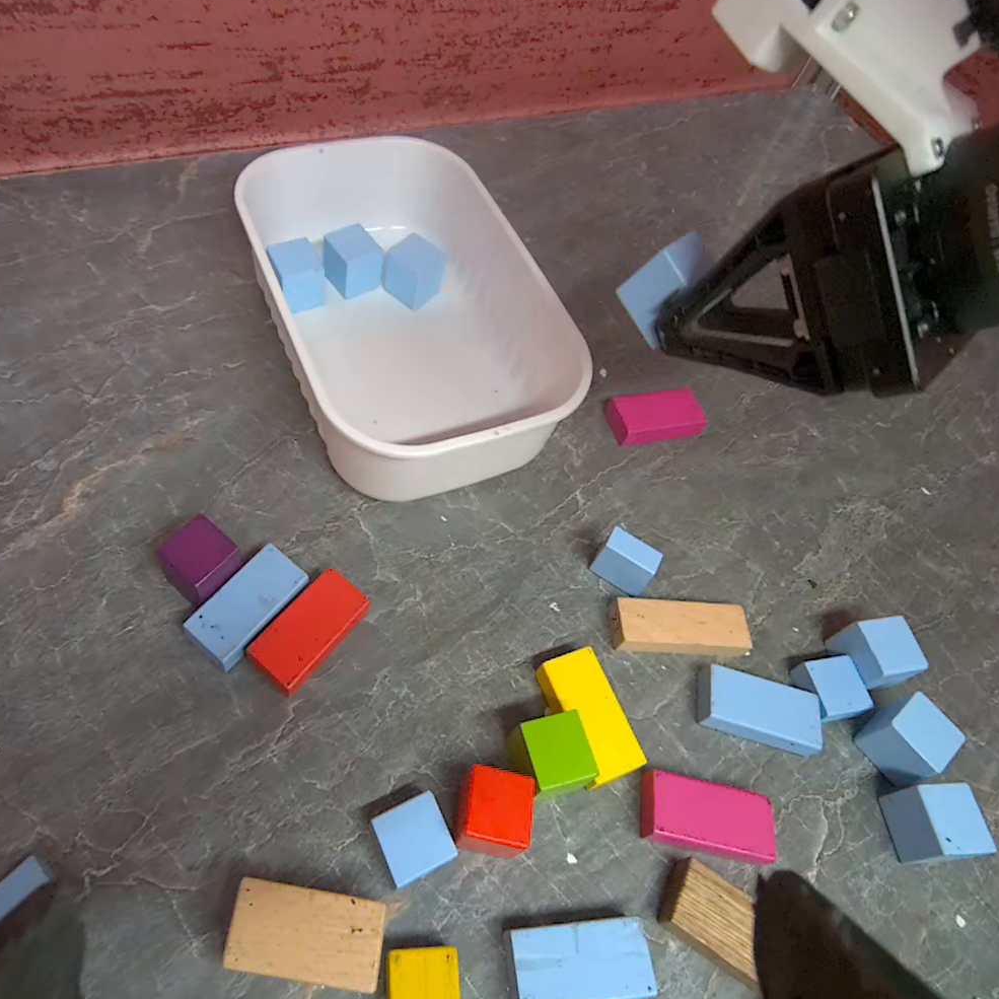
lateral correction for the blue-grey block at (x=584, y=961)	Right.
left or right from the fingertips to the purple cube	Left.
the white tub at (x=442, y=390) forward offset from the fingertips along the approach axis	38 cm.
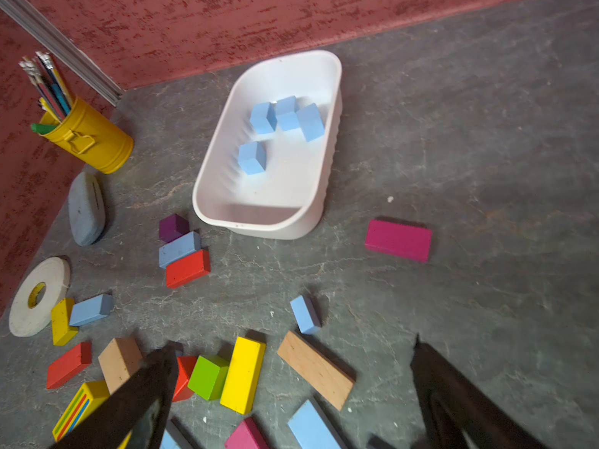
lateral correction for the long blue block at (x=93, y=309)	Left.
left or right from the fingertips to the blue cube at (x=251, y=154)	Left.
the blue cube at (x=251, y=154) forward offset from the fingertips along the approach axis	29 cm.
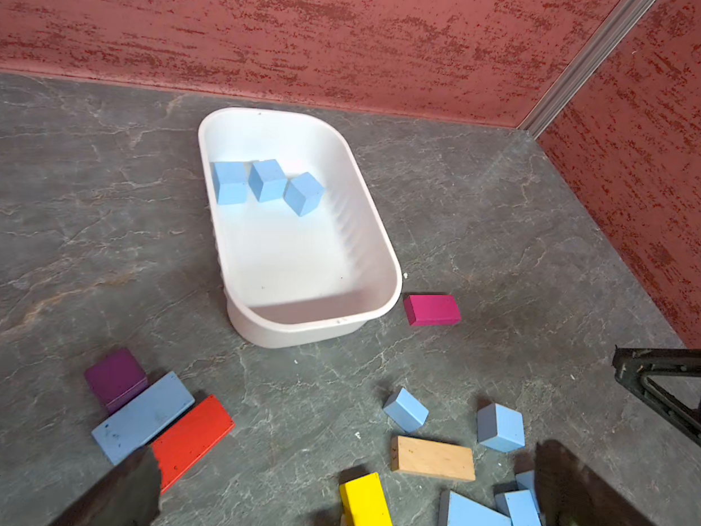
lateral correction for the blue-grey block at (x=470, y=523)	Right.
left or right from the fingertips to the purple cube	Left.
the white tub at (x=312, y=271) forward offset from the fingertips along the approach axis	29 cm.
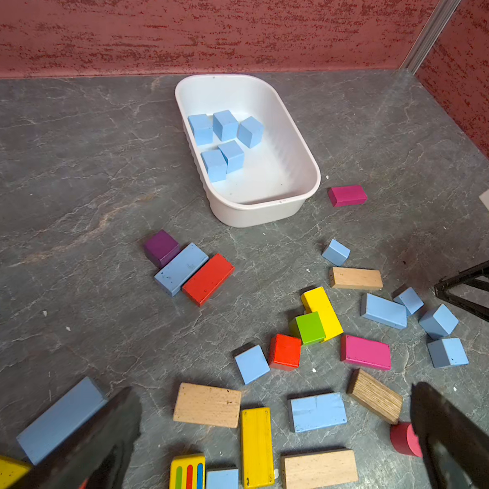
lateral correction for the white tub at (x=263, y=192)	Left.
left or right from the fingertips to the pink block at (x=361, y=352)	Right.
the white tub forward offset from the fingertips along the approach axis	36 cm.
